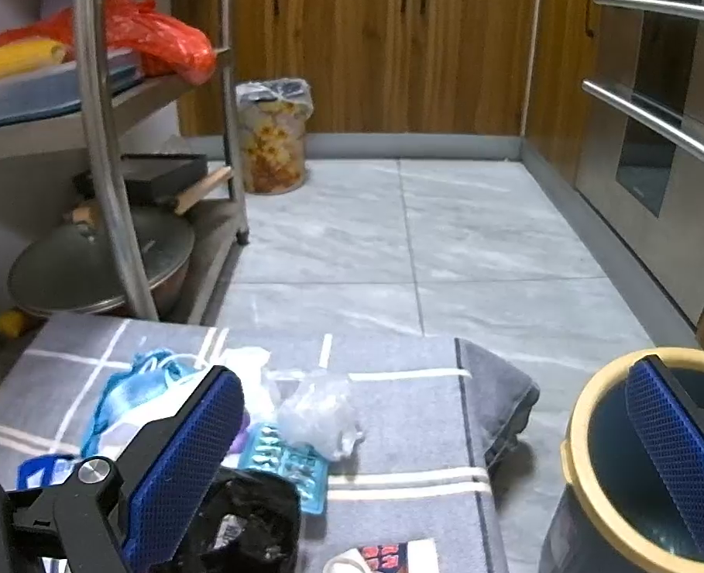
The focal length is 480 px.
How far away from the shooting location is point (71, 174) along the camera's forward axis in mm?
936

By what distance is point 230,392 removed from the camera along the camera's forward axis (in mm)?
113

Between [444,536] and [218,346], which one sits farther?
[218,346]

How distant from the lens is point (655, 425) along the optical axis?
3.47 inches

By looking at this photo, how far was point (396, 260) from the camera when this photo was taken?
108.2cm

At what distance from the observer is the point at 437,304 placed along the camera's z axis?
938 mm

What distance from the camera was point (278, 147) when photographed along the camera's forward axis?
131.0 cm

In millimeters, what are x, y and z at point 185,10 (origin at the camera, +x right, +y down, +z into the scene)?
(-595, -878, 1328)

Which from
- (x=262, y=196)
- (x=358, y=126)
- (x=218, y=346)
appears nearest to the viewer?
(x=218, y=346)

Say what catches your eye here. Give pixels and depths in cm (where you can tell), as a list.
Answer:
- crumpled black bag (239, 544): 24.3 cm
- steel oven (677, 87): 62.9 cm
- clear bag (321, 412)
- floral bin (274, 141): 129.4 cm
- grey checked mat (413, 420): 41.0 cm

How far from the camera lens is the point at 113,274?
620mm

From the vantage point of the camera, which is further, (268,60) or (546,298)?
(268,60)

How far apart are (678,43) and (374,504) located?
32.83 inches

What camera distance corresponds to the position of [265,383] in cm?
42.4

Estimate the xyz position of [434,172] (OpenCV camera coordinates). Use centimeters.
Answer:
(26.6, -37.3, 151.9)

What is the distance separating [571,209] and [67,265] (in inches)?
46.27

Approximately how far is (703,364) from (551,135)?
1061 millimetres

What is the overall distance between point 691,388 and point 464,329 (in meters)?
0.493
